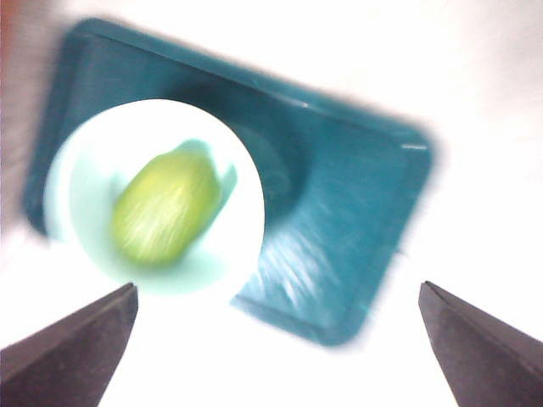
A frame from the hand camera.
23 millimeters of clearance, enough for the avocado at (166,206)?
No
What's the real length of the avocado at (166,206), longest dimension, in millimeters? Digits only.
79
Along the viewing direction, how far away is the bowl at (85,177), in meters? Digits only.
0.225
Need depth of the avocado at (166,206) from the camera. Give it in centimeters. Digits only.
21.2
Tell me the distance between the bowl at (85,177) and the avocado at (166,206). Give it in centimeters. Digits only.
5.5
